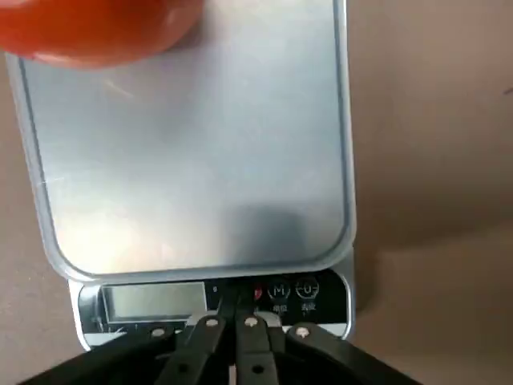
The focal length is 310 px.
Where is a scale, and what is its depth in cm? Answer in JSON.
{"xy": [191, 166], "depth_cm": 13.6}
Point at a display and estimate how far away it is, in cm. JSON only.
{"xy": [159, 301], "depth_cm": 16.2}
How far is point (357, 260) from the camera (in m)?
0.175
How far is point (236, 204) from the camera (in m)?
0.138
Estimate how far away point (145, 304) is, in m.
0.162
